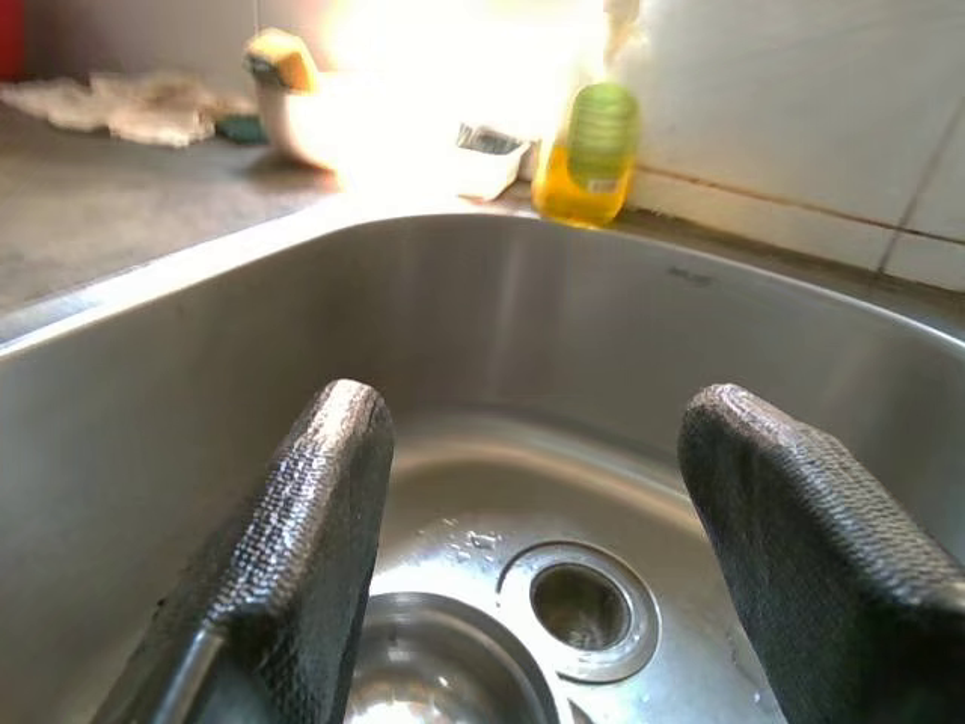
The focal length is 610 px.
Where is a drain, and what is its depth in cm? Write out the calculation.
Position in the image: (581, 604)
Edges: (530, 549), (638, 669)
Span in the image = √((638 − 530)² + (669 − 549)²) = 161 px
True span ≈ 10.2 cm
Depth = focal length × true span / span in the image = 610 × 10.2 / 161 = 38.6 cm
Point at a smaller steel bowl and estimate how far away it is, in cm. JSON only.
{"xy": [438, 662], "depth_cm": 33.6}
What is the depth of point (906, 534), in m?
0.061
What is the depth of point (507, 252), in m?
0.440
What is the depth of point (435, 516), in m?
0.446
